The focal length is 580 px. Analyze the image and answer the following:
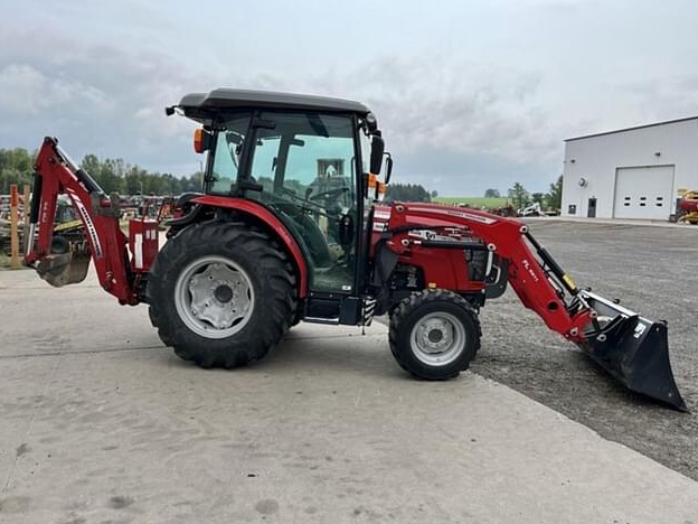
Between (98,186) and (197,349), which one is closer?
(197,349)

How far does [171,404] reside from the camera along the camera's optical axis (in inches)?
165

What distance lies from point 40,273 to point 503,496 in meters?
5.15

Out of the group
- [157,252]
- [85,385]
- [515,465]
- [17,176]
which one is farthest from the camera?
[17,176]

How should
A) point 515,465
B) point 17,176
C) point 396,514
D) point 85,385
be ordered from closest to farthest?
point 396,514, point 515,465, point 85,385, point 17,176

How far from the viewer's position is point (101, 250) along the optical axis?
5.69m

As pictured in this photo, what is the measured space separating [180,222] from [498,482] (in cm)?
352

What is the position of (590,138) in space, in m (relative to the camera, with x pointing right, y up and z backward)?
(19.34, 9.92, -46.76)

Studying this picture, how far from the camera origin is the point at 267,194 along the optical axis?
522cm

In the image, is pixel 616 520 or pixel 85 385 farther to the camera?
pixel 85 385

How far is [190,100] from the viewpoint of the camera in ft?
16.8

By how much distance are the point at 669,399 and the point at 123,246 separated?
16.4ft

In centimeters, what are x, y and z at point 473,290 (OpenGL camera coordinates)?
(118, -27, -552)

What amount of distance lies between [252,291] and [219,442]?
163 cm

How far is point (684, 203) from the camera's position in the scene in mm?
32480

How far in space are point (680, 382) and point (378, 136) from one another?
11.4 ft

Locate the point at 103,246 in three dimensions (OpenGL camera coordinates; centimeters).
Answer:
(-240, 15, -569)

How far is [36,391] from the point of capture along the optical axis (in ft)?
14.4

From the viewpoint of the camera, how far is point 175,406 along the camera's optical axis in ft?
13.6

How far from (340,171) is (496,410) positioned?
238 centimetres

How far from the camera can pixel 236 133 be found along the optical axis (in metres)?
5.21

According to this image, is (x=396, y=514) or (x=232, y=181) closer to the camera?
(x=396, y=514)

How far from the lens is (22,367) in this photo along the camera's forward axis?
5.00 m
